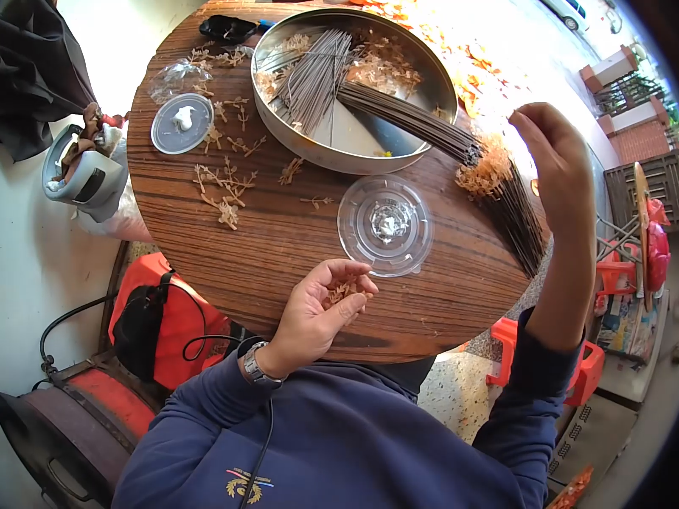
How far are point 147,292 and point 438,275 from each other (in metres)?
0.607

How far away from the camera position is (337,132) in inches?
13.14

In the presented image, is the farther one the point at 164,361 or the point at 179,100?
the point at 164,361

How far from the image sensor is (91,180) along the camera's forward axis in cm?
39.4

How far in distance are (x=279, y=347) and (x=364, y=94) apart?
0.360 m

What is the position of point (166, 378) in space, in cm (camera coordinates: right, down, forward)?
(-42.9, 31.7, 49.5)

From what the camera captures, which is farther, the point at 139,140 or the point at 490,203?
the point at 490,203

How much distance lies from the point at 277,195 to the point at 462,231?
282 millimetres

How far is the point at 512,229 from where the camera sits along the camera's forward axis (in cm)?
38.6

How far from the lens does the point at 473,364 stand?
1.153 metres

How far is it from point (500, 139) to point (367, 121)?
0.784 feet

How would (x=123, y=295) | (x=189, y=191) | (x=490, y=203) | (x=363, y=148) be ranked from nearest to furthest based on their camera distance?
(x=189, y=191), (x=363, y=148), (x=490, y=203), (x=123, y=295)

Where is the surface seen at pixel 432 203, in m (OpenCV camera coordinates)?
(0.139, -0.075, 0.365)

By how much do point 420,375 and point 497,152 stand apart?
484mm

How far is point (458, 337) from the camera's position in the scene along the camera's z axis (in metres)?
0.378

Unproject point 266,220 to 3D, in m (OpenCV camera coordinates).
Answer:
(-0.093, -0.044, 0.322)

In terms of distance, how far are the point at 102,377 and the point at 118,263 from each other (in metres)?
0.604

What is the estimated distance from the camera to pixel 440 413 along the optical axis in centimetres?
111.6

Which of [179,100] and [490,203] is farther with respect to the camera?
[490,203]

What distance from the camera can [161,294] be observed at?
1.576 feet

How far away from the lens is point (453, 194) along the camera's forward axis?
37.5 centimetres

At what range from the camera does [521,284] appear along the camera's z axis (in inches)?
16.00

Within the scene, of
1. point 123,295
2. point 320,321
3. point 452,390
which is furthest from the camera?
point 452,390
